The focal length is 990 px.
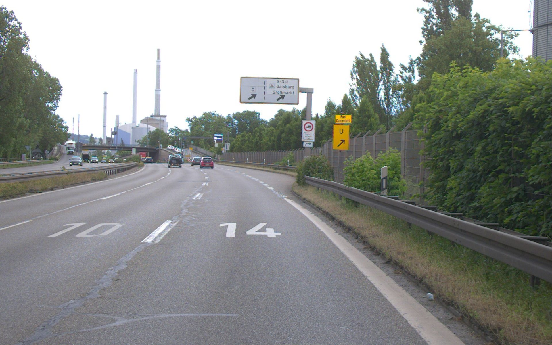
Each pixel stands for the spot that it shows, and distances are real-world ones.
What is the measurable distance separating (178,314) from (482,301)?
9.48 feet

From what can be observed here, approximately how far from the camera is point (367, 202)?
2349 centimetres

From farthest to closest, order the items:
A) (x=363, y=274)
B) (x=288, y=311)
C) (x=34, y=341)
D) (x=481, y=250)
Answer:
1. (x=363, y=274)
2. (x=481, y=250)
3. (x=288, y=311)
4. (x=34, y=341)

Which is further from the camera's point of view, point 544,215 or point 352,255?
point 352,255

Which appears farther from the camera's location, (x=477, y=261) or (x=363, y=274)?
(x=363, y=274)

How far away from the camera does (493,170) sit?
13912 mm

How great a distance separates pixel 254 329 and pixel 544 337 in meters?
2.58

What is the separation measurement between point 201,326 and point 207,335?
39cm

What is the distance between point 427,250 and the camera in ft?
45.4

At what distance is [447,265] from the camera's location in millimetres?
11987

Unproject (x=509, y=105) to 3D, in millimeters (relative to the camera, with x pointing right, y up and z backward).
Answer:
(3108, 840, -13004)

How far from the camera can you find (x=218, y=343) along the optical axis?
8105 millimetres

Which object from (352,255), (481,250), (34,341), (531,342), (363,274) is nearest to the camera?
(531,342)

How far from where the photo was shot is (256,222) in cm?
2195

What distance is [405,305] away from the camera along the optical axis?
1011cm

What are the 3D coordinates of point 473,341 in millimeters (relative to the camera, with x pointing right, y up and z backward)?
(1667, -1427, -8214)

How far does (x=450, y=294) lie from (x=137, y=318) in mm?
3162

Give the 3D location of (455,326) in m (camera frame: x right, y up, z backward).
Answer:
(1.64, -1.41, -8.90)

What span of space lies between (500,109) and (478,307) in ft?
16.8

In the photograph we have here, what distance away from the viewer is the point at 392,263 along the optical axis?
45.3 ft

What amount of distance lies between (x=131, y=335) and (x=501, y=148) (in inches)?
263

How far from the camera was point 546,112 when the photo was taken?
35.3ft

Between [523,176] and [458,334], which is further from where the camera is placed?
[523,176]
